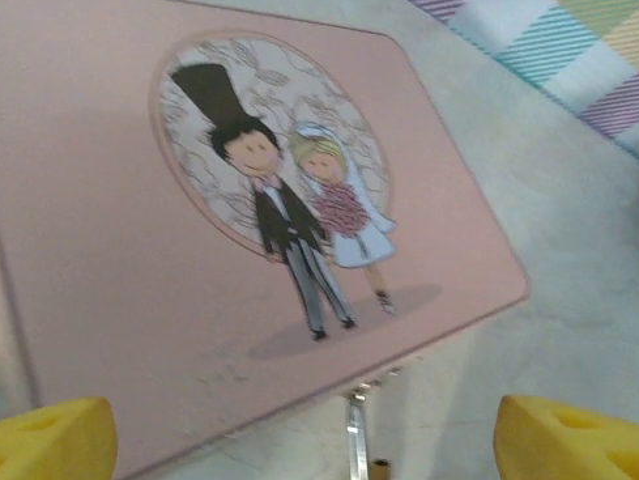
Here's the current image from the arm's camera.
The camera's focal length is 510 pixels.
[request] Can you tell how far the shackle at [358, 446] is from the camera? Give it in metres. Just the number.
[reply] 0.26
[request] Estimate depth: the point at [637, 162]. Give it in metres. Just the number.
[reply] 0.75
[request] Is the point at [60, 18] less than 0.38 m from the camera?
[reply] yes
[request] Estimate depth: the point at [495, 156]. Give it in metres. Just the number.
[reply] 0.51
